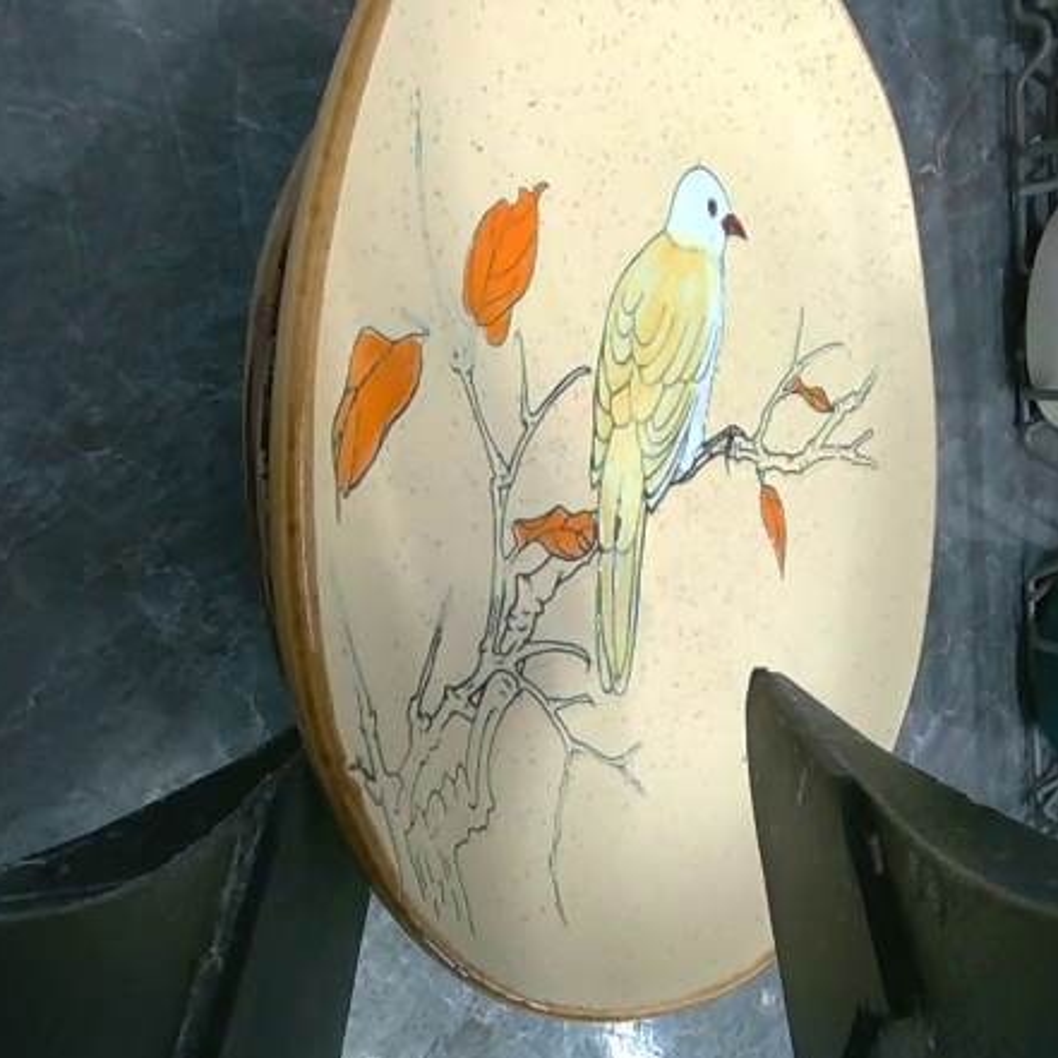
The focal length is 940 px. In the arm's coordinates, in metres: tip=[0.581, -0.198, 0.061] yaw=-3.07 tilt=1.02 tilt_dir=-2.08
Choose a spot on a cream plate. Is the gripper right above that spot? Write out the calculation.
Cream plate: at (603, 425)
Spot straight below the gripper: (514, 684)
Error right in the picture ≈ 0.026 m
Error up in the picture ≈ 0.044 m
Picture right, in the arm's axes = (cos(yaw), sin(yaw)) = (cos(-3.07), sin(-3.07)) = (-0.997, -0.072)
Picture up, in the arm's axes = (-sin(yaw), cos(yaw)) = (0.072, -0.997)
Move = error right × picture right + error up × picture up = 0.026 × (-0.997, -0.072) + 0.044 × (0.072, -0.997) = (-0.023, -0.046) m
Goal = tip + move = (0.581, -0.198) + (-0.023, -0.046) = (0.558, -0.244) m
Length of the move = √((-0.023)² + (-0.046)²) = 0.051 m
Lined up (within 0.02 m)? 0.051 ≥ 0.02, so no
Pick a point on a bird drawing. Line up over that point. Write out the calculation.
Bird drawing: at (663, 334)
Spot straight below the gripper: (514, 684)
Error right in the picture ≈ 0.044 m
Error up in the picture ≈ 0.063 m
Picture right, in the arm's axes = (cos(yaw), sin(yaw)) = (cos(-3.07), sin(-3.07)) = (-0.997, -0.072)
Picture up, in the arm's axes = (-sin(yaw), cos(yaw)) = (0.072, -0.997)
Move = error right × picture right + error up × picture up = 0.044 × (-0.997, -0.072) + 0.063 × (0.072, -0.997) = (-0.039, -0.066) m
Goal = tip + move = (0.581, -0.198) + (-0.039, -0.066) = (0.542, -0.264) m
Length of the move = √((-0.039)² + (-0.066)²) = 0.077 m
Already lined up (within 0.02 m)? 0.077 ≥ 0.02, so no
